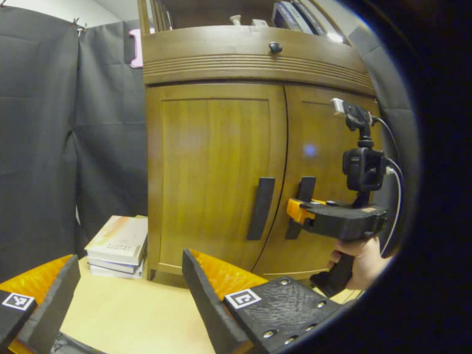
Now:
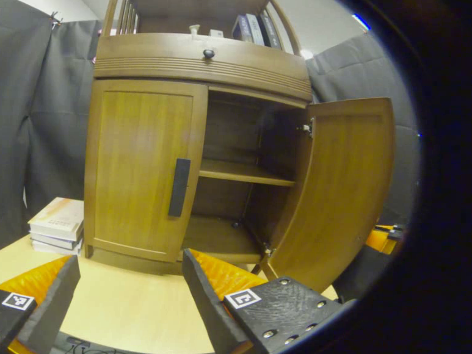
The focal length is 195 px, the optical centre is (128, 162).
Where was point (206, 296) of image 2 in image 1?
on the gripper
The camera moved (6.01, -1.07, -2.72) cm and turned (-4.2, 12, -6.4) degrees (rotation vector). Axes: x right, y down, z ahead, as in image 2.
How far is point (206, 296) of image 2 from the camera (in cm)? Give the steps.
In image 1: it moves with the camera, so can't triangulate
Estimated depth ~ 6.5 cm
